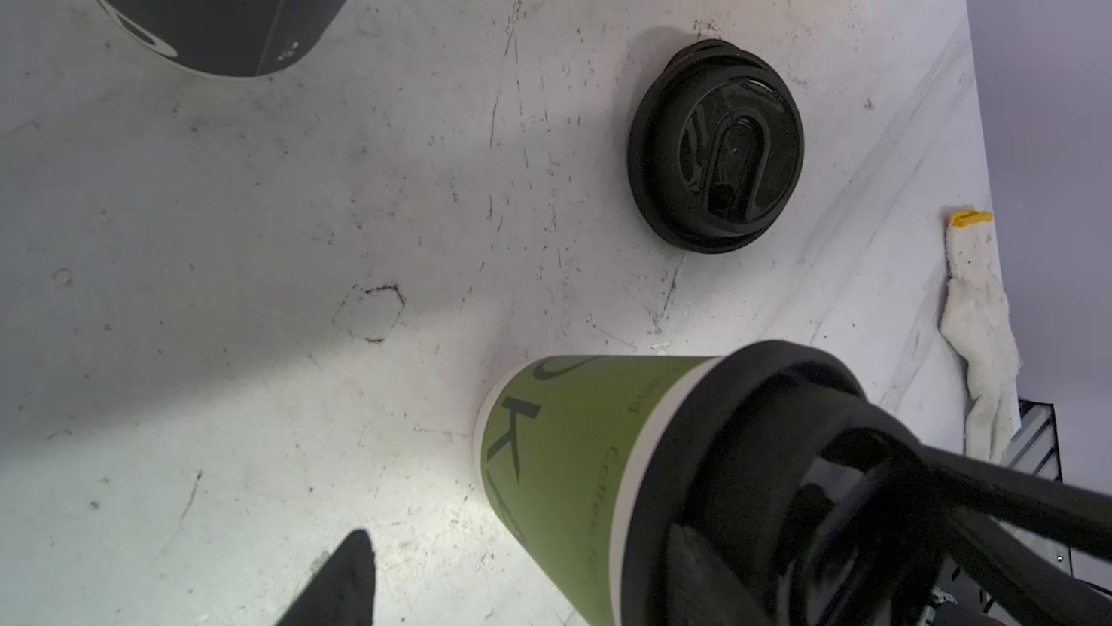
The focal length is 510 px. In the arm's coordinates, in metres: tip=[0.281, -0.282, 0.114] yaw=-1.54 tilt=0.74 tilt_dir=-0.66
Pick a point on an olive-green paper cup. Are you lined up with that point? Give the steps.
Olive-green paper cup: pixel (557, 477)
Going straight down, the gripper lands at: (388, 444)
Error right in the picture ≈ 0.026 m
Error up in the picture ≈ 0.002 m
Picture right, in the arm's axes = (cos(yaw), sin(yaw)) = (cos(-1.54), sin(-1.54)) = (0.031, -1.000)
Picture up, in the arm's axes = (-sin(yaw), cos(yaw)) = (1.000, 0.031)
Move = error right × picture right + error up × picture up = 0.026 × (0.031, -1.000) + 0.002 × (1.000, 0.031) = (0.003, -0.026) m
Target = tip + move = (0.281, -0.282) + (0.003, -0.026) = (0.284, -0.308) m
Length of the move = √(0.003² + (-0.026)²) = 0.026 m
Lined up (within 0.02 m)? 0.026 ≥ 0.02, so no
